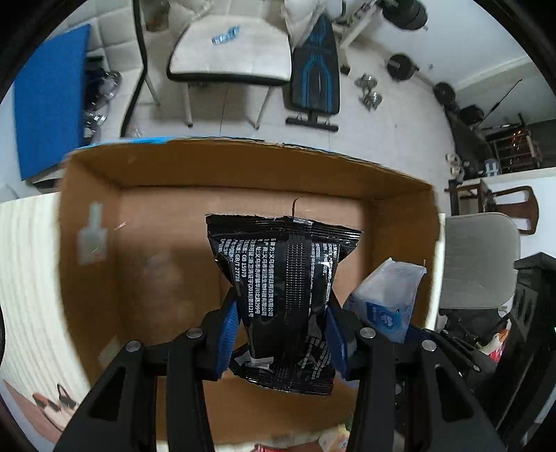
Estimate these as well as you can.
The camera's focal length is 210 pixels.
Point [360, 186] is it farther from camera than point [244, 265]?
Answer: yes
Quick sanity check: point [216, 297] more than 30 centimetres out from the camera?
Answer: no
I want to know how far point [325, 190] is from the camera. Give it in centimeters.
Answer: 21.3
What is the depth value of point [246, 247]? Give it in centimeters.
Answer: 9.9
Nearer to camera: point [405, 142], or point [164, 334]?
Answer: point [164, 334]
Now find how far point [405, 142] is from point [164, 334]. Give it in centimeters.
Answer: 162.9
Report the point-to-point distance between point [246, 247] and point [244, 265]. Give it in centimeters.
Answer: 0.8
